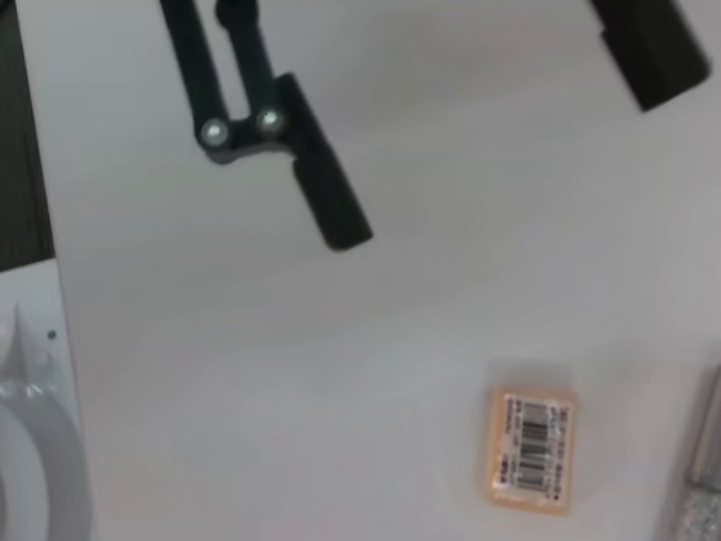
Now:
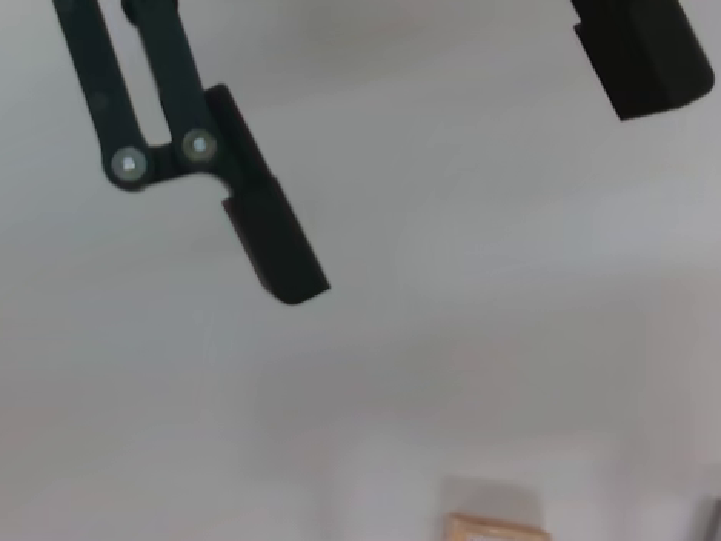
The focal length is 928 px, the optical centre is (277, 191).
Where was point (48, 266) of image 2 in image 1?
[174, 207]
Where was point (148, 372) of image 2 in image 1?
[253, 285]
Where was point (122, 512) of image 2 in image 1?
[237, 391]
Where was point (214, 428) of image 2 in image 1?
[306, 325]
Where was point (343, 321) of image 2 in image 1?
[406, 240]
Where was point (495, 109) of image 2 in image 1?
[526, 68]
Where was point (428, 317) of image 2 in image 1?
[475, 233]
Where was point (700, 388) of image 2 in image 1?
[701, 280]
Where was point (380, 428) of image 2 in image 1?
[438, 321]
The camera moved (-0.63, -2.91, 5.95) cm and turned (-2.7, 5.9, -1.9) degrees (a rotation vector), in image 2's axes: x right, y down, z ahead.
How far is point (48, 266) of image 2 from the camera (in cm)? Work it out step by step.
In image 1: (174, 207)
Lens distortion: small
With the camera's turn undone = (174, 207) rotated by (2.7, -5.9, 1.9) degrees = (76, 158)
Parallax in y = 158 - 266 = -108 px
Pixels from centre = 158 - 191 = -33 px
Depth = (focal length · move down - pixels from centre · move ahead) / parallax = (928 · (-2.91) - (-33) · 5.95) / (-108) = (-2700.48 - (-196.35)) / (-108) = -2504.13 / (-108) = 23.2 cm
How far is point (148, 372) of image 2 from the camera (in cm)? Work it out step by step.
In image 1: (253, 285)
Lens distortion: small
With the camera's turn undone = (253, 285) rotated by (2.7, -5.9, 1.9) degrees = (155, 239)
Parallax in y = 239 - 372 = -133 px
Pixels from centre = 239 - 191 = 48 px
Depth = (focal length · move down - pixels from centre · move ahead) / parallax = (928 · (-2.91) - 48 · 5.95) / (-133) = (-2700.48 - 285.6) / (-133) = -2986.08 / (-133) = 22.5 cm
